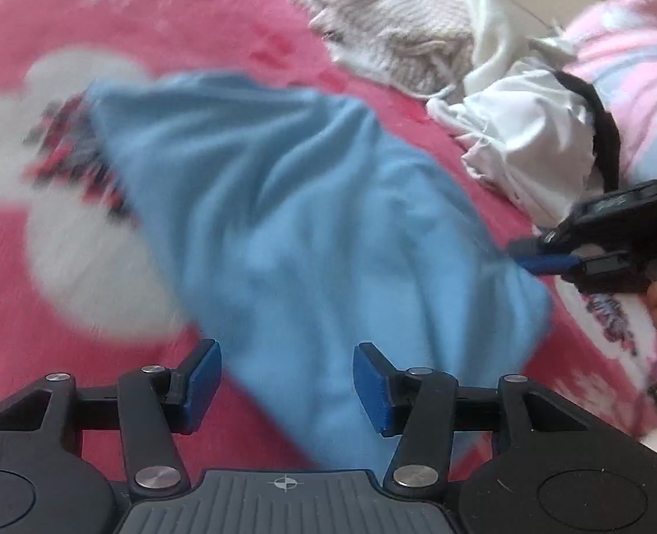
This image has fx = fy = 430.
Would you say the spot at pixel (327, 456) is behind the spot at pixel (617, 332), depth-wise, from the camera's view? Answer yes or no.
no
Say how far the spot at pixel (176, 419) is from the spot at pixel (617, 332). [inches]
~18.8 inches
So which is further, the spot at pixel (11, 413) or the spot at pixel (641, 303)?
the spot at pixel (641, 303)
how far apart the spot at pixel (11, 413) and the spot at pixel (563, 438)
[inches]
~4.3 inches
